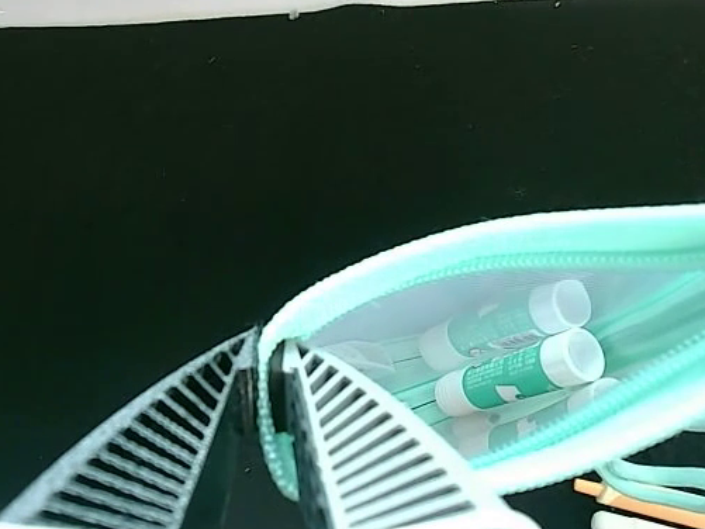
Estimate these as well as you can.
far object pixel (435, 463) vs pixel (528, 377):
pixel (528, 377)
range delta pixel (123, 275) minus pixel (154, 424):
265 mm
further back: pixel (441, 405) or pixel (7, 282):
pixel (7, 282)
